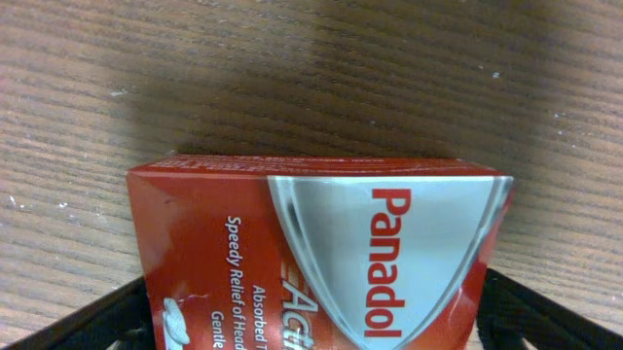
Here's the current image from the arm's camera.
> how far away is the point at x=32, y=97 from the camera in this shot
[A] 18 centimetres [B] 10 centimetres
B
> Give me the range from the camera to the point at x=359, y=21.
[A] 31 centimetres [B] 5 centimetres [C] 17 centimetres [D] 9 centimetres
D
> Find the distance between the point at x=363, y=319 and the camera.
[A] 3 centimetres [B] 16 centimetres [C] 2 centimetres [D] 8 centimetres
D
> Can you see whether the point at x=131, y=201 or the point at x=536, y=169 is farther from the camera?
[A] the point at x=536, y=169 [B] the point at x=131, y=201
A
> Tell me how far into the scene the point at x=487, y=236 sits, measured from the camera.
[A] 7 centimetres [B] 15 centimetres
A
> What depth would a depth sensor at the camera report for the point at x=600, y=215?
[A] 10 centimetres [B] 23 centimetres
A
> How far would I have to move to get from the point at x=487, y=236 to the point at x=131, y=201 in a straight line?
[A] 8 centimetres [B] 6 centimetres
A
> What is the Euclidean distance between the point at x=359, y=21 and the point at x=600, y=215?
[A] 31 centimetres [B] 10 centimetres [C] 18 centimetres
B
